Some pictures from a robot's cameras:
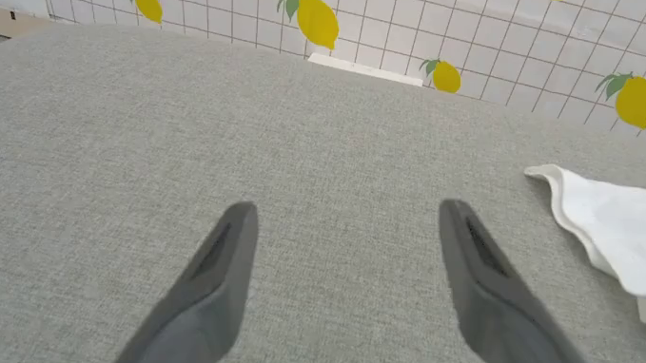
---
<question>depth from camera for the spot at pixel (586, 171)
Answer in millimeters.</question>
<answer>Roughly 285 mm</answer>
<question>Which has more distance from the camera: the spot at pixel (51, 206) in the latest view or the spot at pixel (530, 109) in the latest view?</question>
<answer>The spot at pixel (530, 109) in the latest view</answer>
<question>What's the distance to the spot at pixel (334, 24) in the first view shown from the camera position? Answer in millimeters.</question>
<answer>Roughly 832 mm</answer>
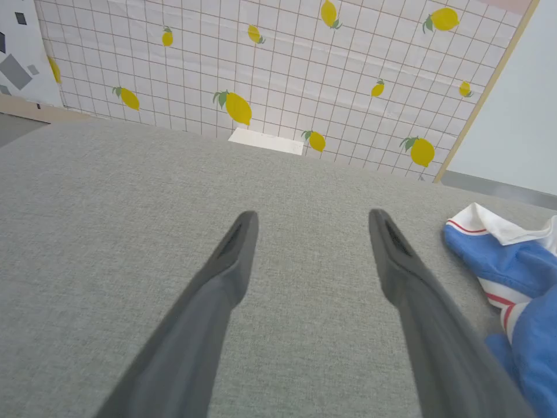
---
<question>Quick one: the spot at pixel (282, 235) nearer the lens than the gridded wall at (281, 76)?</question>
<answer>Yep</answer>
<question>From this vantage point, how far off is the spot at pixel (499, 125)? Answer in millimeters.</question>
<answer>Roughly 926 mm</answer>
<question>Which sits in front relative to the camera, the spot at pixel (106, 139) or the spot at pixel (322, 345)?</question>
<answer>The spot at pixel (322, 345)</answer>
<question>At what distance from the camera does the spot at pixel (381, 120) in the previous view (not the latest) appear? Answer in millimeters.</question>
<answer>Roughly 298 mm</answer>
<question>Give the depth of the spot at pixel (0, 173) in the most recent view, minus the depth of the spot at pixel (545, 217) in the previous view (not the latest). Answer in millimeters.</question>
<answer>43 mm</answer>
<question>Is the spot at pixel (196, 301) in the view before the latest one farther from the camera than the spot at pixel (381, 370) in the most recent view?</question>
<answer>Nope</answer>
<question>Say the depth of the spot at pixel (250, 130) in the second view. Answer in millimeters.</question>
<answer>Roughly 885 mm</answer>
